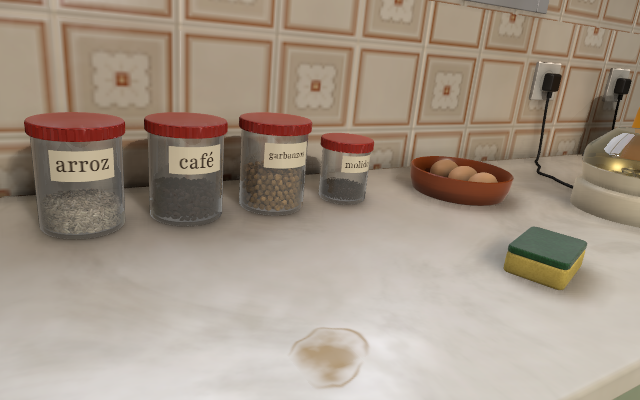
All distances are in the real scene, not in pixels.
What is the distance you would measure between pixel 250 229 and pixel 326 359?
259 mm

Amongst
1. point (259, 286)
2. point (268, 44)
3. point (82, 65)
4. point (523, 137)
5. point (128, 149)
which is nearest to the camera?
point (259, 286)

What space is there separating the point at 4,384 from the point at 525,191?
2.672 feet

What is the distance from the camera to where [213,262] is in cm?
50.1

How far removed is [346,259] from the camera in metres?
0.54

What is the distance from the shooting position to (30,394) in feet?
1.00

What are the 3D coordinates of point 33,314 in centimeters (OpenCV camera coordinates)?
(-23.0, 9.2, 38.7)

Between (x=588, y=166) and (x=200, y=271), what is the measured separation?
64.7cm

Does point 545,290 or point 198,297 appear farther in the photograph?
point 545,290

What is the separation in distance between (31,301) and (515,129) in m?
1.02

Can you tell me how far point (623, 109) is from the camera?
1.32 meters

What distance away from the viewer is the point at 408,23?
863mm

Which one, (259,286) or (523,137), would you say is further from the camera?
(523,137)

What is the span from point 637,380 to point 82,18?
71.0 centimetres

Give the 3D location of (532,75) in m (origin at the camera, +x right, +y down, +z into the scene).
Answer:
(0.475, -0.279, 1.080)

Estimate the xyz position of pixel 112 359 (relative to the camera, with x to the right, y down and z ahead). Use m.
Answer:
(-0.148, 0.114, 0.345)

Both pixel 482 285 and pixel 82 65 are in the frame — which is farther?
pixel 82 65

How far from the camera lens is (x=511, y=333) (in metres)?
0.42

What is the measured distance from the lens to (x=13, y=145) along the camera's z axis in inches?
24.06

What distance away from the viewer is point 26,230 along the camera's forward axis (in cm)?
53.3

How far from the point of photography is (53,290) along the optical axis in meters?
0.42

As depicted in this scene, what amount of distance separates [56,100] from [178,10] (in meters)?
0.20

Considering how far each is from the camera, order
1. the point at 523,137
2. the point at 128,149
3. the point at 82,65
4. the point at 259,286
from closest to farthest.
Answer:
1. the point at 259,286
2. the point at 82,65
3. the point at 128,149
4. the point at 523,137
